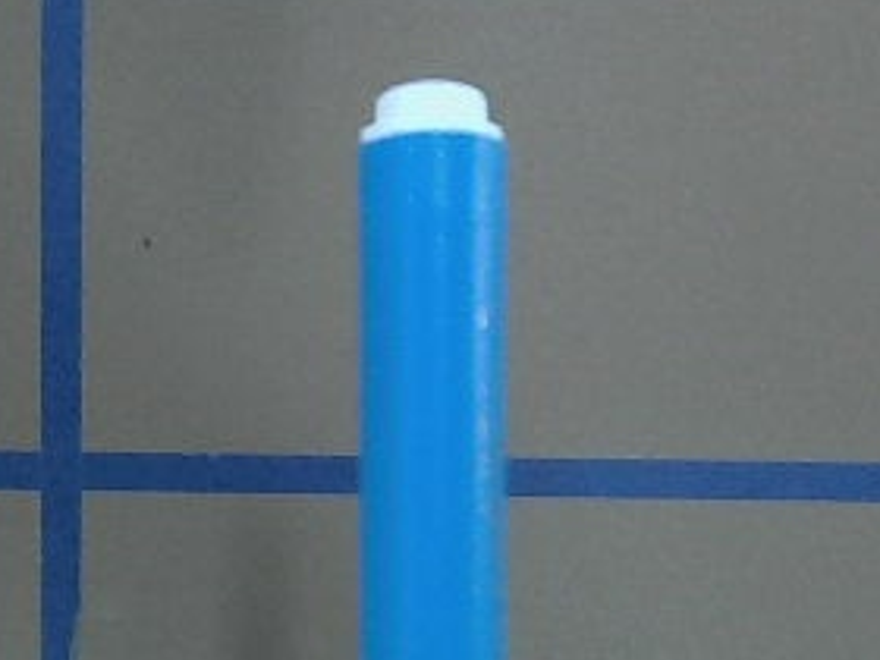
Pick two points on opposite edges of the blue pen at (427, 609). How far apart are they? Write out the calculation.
Physical size ≈ 1.3 cm
Opposite edges: (363, 609), (501, 609)
Apparent size = 501 - 363 = 138 px
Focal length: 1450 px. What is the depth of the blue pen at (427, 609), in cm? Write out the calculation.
Distance = focal length × physical size / apparent size = 1450 × 1.3 / 138 = 13.7 cm
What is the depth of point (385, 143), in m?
0.13
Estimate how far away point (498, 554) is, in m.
0.14
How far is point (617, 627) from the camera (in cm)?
36.5
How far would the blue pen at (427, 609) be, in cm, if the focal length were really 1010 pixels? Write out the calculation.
Distance = focal length × physical size / apparent size = 1010 × 1.3 / 138 = 9.5 cm
